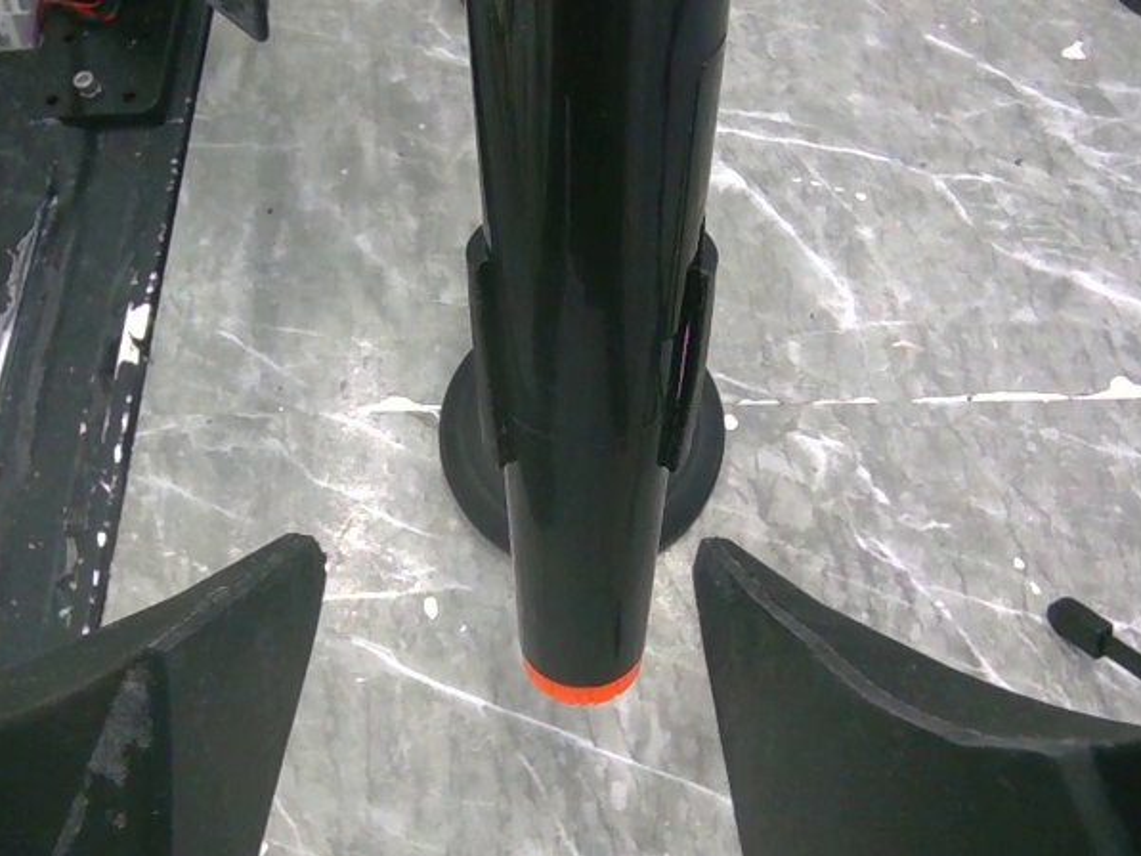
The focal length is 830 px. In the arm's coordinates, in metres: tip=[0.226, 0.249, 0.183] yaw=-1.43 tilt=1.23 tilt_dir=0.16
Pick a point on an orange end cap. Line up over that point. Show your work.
Orange end cap: pixel (581, 696)
Going straight down, the gripper lands at: (519, 603)
Offset right in the picture ≈ 0.013 m
Offset up in the picture ≈ -0.019 m
Picture right, in the arm's axes = (cos(yaw), sin(yaw)) = (cos(-1.43), sin(-1.43)) = (0.140, -0.990)
Picture up, in the arm's axes = (-sin(yaw), cos(yaw)) = (0.990, 0.140)
Move = offset right × picture right + offset up × picture up = 0.013 × (0.140, -0.990) + (-0.019) × (0.990, 0.140) = (-0.017, -0.016) m
Goal = tip + move = (0.226, 0.249) + (-0.017, -0.016) = (0.209, 0.233) m
Distance to move = √((-0.017)² + (-0.016)²) = 0.023 m
Lined up before moving (within 0.02 m)? 0.023 ≥ 0.02, so no
